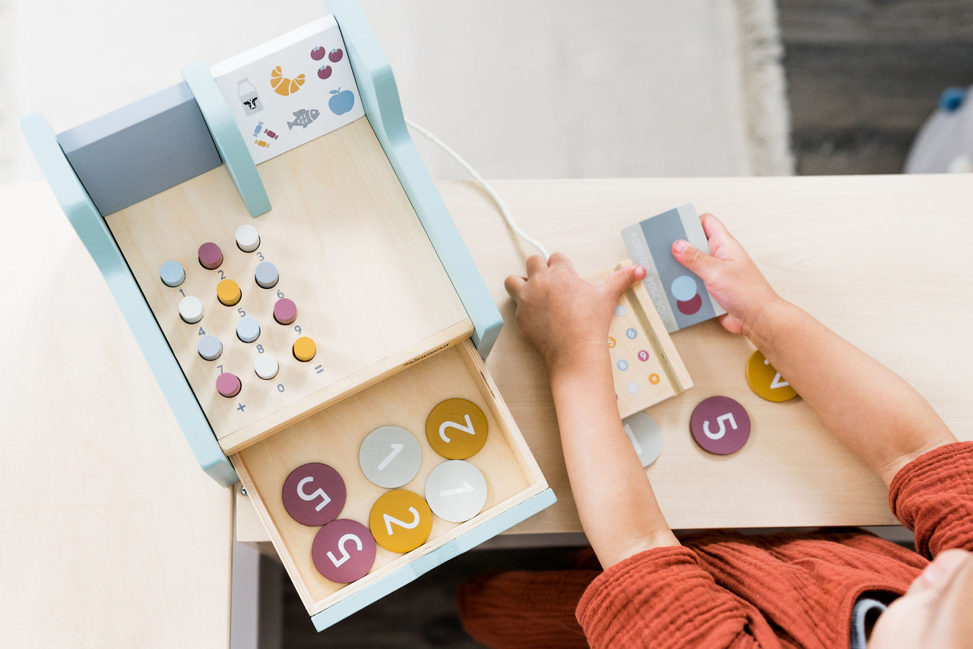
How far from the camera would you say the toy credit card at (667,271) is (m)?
0.610 metres
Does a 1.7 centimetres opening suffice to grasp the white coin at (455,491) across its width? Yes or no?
No
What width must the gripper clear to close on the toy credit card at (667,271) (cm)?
5.1 centimetres
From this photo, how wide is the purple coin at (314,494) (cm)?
3.8 centimetres
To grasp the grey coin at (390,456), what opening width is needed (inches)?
1.5 inches
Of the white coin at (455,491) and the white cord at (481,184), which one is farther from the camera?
The white cord
